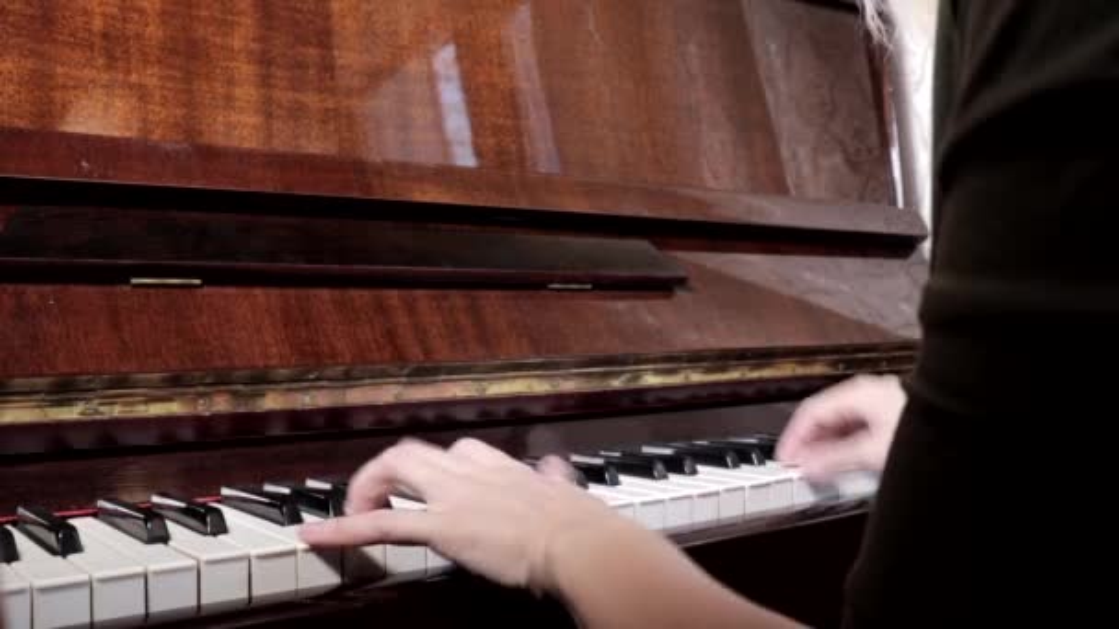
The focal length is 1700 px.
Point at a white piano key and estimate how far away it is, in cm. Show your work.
Position in the image: (308, 558)
Edges: (218, 504), (341, 583)
Apparent span = sqrt((341 - 218)^2 + (583 - 504)^2) = 146 px
Actual span ≈ 6.8 cm
Depth = focal length * actual span / apparent span = 1700 * 6.8 / 146 = 79.2 cm
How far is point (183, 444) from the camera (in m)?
0.921
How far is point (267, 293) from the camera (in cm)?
99.1
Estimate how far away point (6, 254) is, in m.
0.889
